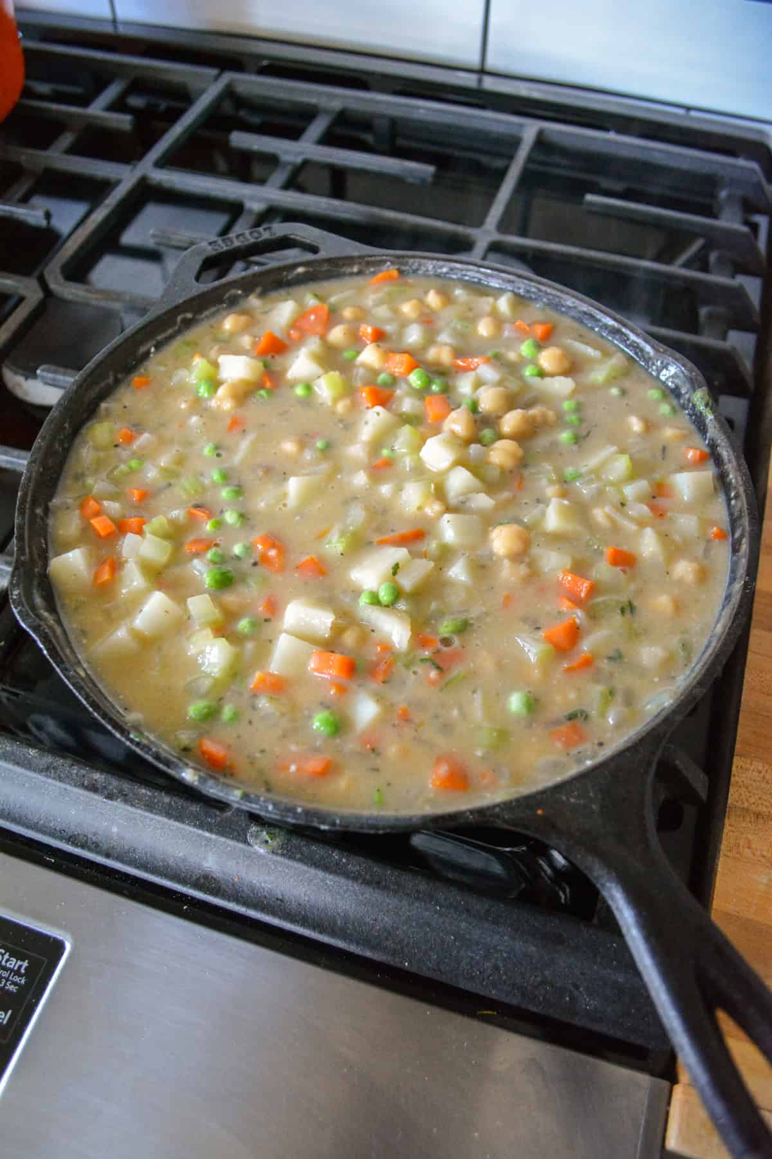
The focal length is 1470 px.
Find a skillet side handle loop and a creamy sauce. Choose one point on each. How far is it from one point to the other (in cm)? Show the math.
Skillet side handle loop: at (250, 248), depth ≈ 72.8 cm
Creamy sauce: at (389, 545), depth ≈ 64.1 cm
Offset across the image ≈ 16.4 cm
Depth offset = 72.8 - 64.1 = 8.7 cm
Total distance = sqrt(offset across the image^2 + depth offset^2) = sqrt(16.4^2 + 8.7^2) = 18.6 cm
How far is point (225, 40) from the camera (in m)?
0.900
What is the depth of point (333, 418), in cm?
69.5
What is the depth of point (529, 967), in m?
0.534
